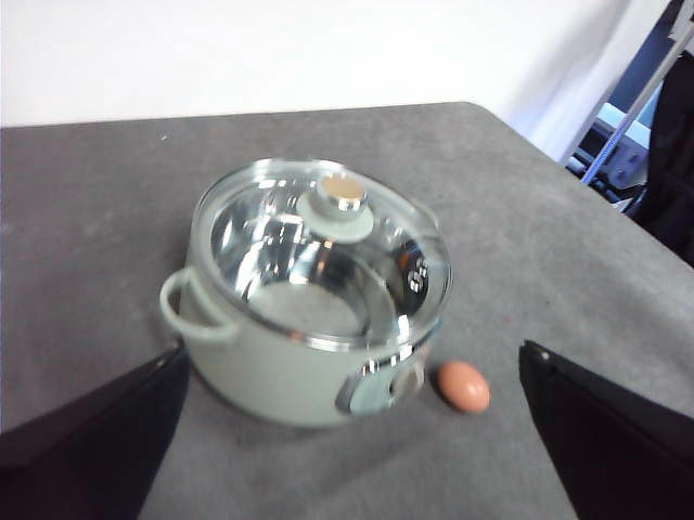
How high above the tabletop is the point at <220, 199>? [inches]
5.5 in

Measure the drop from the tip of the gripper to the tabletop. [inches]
12.6 in

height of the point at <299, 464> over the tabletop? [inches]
0.0 in

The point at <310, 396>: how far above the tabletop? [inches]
3.0 in

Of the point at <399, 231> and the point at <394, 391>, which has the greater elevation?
The point at <399, 231>

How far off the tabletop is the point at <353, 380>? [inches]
4.1 in

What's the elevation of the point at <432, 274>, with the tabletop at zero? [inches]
4.9 in

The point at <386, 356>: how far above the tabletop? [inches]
4.9 in

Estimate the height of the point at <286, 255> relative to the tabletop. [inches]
1.7 in

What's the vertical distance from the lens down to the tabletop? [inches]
16.7 in

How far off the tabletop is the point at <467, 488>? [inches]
0.0 in

